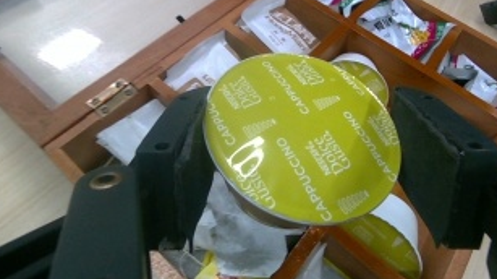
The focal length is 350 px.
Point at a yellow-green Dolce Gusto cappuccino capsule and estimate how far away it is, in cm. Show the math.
Location: (300, 135)
Opposite edges: (207, 145), (396, 131)
Apparent size = √((396 − 207)² + (145 − 131)²) = 190 px
Actual size ≈ 5.0 cm
Depth = focal length × actual size ÷ apparent size = 350 × 5.0 ÷ 190 = 9.2 cm
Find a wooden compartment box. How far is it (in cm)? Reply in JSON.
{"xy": [110, 7], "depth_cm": 30.2}
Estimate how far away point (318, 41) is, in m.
0.27
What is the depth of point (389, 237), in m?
0.17
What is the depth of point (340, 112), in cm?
9.6
